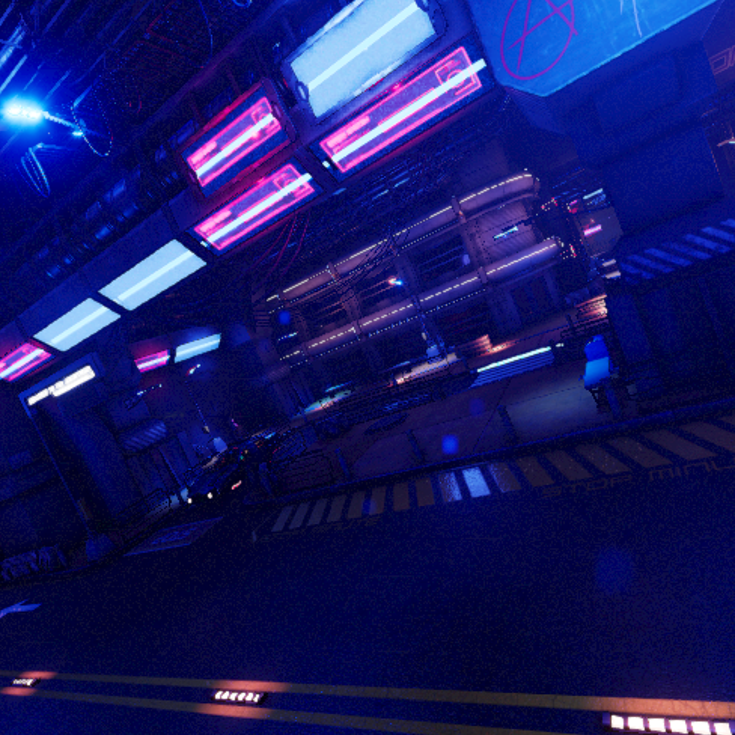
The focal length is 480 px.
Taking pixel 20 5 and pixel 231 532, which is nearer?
pixel 231 532

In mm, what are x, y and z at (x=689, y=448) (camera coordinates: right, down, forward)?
(6436, 1628, 9829)

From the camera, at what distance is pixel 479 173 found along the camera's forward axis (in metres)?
30.6

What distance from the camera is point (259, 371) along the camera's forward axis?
3629 cm

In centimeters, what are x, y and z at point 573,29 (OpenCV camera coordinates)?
(388, -639, 930)

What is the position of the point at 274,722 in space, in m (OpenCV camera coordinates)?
(-1.37, 5.23, 7.01)

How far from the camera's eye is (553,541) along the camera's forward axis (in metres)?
8.60

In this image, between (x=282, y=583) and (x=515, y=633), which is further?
(x=282, y=583)

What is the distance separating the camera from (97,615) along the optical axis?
1381cm

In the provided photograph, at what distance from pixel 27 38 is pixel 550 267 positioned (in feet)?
101

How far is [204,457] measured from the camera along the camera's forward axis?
3063cm

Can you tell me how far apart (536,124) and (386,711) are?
1503 centimetres

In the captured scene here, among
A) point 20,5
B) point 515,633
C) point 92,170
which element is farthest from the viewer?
point 20,5

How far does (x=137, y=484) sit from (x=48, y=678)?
44.7 feet

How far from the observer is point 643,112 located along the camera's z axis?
1149cm

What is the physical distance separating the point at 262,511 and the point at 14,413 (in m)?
14.9

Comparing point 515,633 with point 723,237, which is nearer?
point 515,633

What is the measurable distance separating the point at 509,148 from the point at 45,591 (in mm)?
38123

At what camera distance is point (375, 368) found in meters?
36.7

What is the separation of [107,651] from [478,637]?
30.8ft

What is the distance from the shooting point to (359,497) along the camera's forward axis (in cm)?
1452

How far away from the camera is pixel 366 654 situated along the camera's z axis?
765cm

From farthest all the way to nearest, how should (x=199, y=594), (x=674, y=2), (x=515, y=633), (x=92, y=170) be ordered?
(x=92, y=170) > (x=199, y=594) > (x=674, y=2) > (x=515, y=633)
